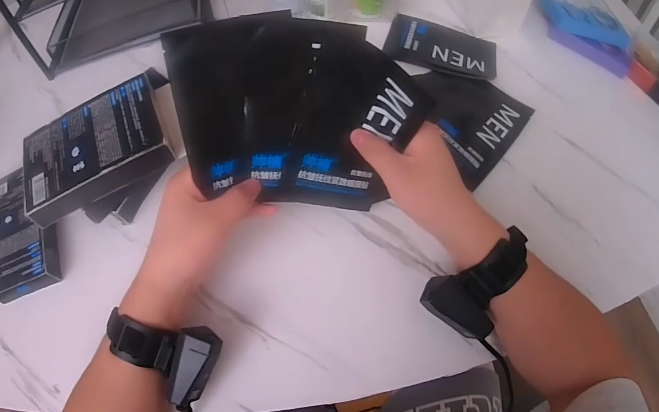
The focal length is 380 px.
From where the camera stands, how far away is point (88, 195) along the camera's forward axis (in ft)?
1.04

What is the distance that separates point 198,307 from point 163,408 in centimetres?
10.7

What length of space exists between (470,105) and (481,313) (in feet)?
0.89

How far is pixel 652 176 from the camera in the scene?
441 mm

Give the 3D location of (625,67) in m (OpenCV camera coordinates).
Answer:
(0.547, -0.246, 0.509)

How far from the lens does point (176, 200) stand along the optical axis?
0.29 m

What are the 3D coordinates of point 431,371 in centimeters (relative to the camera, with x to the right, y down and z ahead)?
(10.1, 15.9, 33.8)

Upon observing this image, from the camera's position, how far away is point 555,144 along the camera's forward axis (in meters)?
0.45

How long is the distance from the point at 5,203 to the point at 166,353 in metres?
0.32

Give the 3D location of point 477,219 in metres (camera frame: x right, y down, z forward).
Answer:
(0.125, 0.012, 0.308)

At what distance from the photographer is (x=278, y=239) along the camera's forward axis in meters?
0.38

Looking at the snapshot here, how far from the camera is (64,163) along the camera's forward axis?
312 mm

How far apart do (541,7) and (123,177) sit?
0.70m

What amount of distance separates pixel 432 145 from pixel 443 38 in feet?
0.99

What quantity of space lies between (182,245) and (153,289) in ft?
0.15

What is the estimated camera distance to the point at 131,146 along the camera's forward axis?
0.32m

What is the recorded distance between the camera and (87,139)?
0.32m

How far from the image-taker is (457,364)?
339mm
